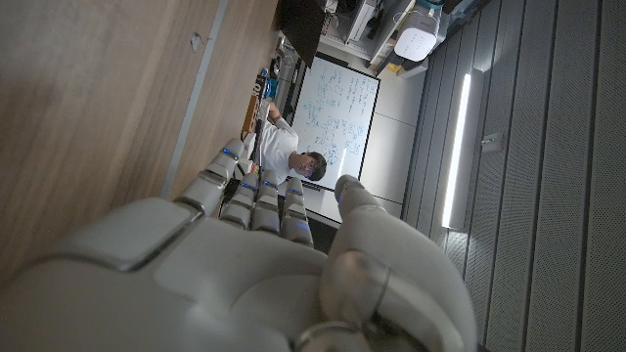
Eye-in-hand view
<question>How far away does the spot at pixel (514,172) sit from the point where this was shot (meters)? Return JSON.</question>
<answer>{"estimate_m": 1.45}</answer>
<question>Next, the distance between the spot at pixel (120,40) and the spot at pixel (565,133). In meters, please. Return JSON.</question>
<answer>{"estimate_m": 1.92}</answer>
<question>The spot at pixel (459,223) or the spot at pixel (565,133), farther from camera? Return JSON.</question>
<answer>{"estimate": "spot at pixel (459,223)"}</answer>
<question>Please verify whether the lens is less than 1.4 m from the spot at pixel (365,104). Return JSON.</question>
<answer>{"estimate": false}</answer>
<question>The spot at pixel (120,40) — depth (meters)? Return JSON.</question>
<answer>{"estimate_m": 0.14}</answer>
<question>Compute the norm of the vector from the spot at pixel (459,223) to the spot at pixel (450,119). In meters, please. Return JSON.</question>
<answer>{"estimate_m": 1.00}</answer>
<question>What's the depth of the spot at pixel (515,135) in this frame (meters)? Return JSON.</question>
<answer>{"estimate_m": 1.50}</answer>
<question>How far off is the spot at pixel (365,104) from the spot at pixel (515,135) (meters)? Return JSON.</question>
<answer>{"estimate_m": 1.25}</answer>
